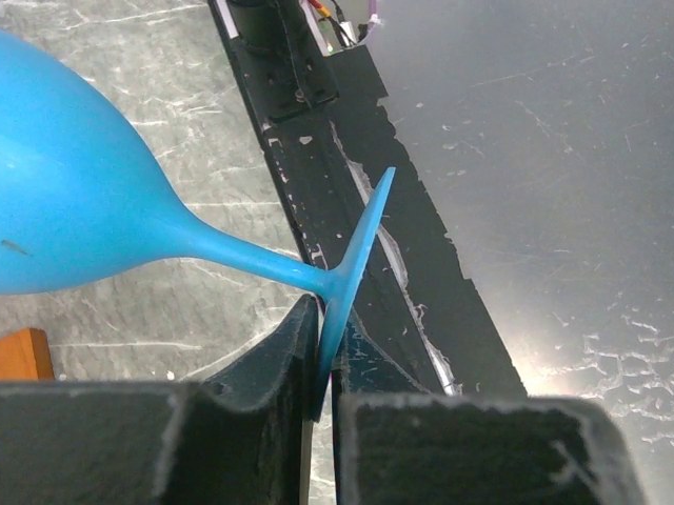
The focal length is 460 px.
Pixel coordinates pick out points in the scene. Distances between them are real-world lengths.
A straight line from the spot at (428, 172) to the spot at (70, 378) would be 34.9 centimeters long.
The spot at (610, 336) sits 33.7 centimeters from the camera.
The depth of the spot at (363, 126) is 41.4 centimeters.
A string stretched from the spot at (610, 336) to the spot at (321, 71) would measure 33.6 centimeters.
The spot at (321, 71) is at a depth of 43.1 centimeters.
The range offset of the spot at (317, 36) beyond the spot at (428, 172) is 6.0 centimeters.
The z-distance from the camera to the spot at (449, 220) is 37.9 centimeters.
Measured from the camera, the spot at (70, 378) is 37.9 centimeters away.
